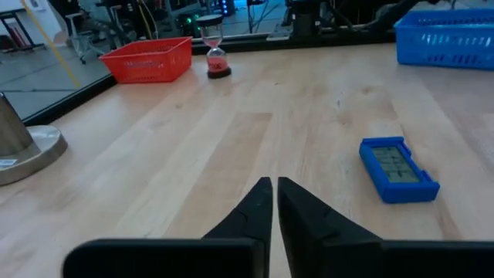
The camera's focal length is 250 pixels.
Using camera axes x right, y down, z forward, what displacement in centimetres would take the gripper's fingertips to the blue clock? (10.0, 1.1, 6.4)
